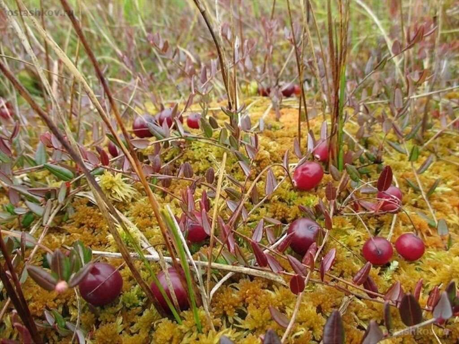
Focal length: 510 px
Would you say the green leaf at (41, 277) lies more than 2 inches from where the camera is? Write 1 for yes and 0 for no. 1
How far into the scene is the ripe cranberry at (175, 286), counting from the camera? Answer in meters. Depth: 0.165 meters.
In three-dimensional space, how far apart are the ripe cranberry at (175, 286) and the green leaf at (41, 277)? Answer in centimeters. Straight line: 4.4 centimeters.
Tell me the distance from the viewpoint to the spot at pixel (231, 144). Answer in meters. I'd say 0.210 meters.
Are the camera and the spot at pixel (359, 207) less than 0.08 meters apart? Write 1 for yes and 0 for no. 0
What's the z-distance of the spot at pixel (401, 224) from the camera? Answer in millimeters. Roughly 207 millimeters from the viewpoint.
